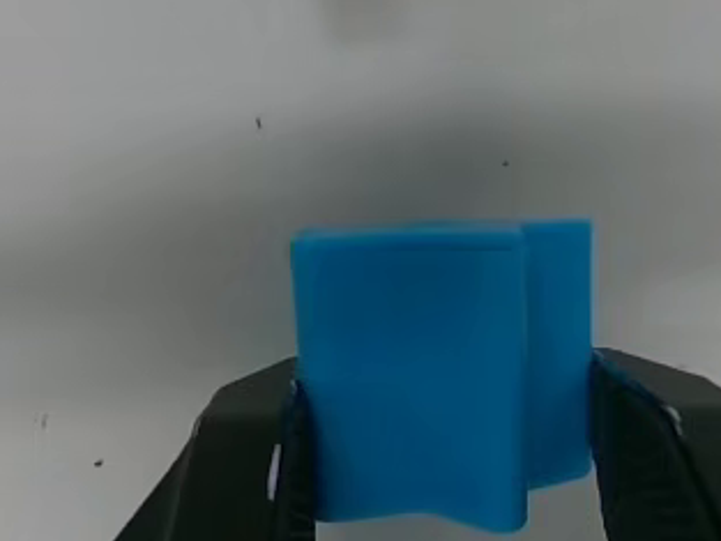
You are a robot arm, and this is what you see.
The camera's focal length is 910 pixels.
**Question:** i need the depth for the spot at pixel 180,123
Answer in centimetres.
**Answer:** 10.7 centimetres

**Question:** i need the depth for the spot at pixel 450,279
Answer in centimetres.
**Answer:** 8.6 centimetres

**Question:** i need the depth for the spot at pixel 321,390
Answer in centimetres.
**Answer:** 8.8 centimetres

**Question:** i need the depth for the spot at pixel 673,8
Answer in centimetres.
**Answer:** 11.1 centimetres

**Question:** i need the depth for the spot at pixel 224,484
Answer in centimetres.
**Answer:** 7.0 centimetres

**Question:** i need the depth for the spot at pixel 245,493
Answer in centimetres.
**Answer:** 6.9 centimetres

